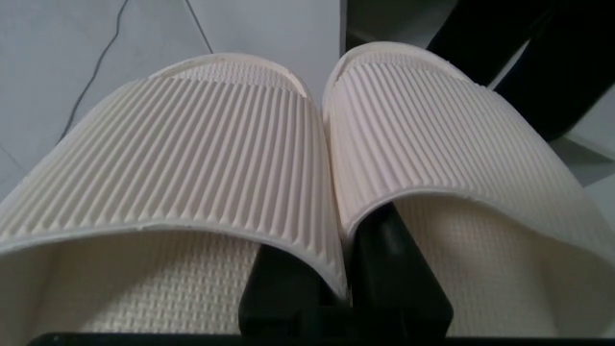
> Of the spot at (19,51) and the spot at (72,121), is the latter farther from the camera? Answer yes or no.
No.
> Measure the spot at (153,58) to the spot at (54,15), straight line. Roughly is fine.
55 cm.
> At what distance from the camera does the spot at (54,15) appear? Roughly is fine.
121 cm.
